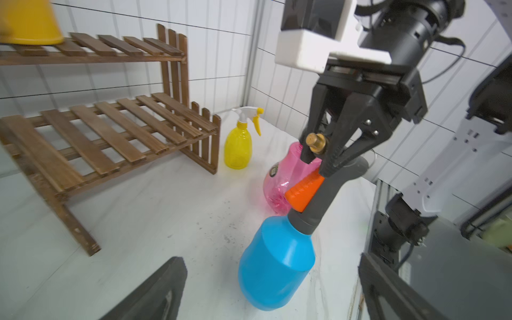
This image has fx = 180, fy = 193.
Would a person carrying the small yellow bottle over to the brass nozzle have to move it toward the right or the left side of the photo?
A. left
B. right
B.

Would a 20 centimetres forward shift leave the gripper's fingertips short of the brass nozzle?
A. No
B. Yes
A.

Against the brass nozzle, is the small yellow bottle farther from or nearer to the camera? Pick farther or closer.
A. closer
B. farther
B.

